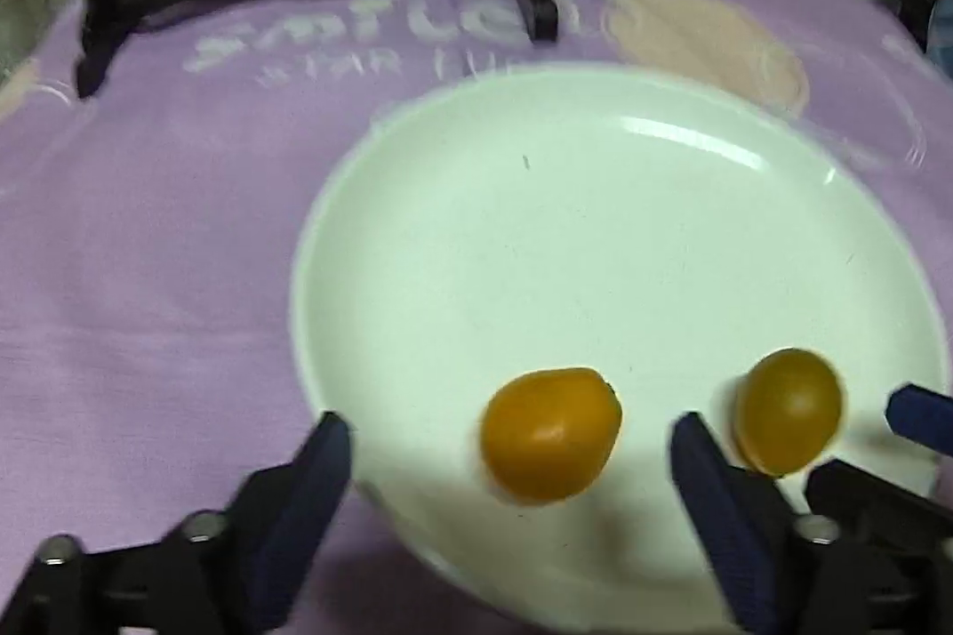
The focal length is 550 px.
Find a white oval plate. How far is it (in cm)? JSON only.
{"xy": [624, 222], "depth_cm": 23.8}
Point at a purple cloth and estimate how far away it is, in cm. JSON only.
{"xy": [71, 350], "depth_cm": 17.3}
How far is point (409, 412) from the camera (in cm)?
17.0
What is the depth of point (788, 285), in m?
0.224
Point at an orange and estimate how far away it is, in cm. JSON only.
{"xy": [550, 427], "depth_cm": 14.0}
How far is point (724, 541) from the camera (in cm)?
8.2
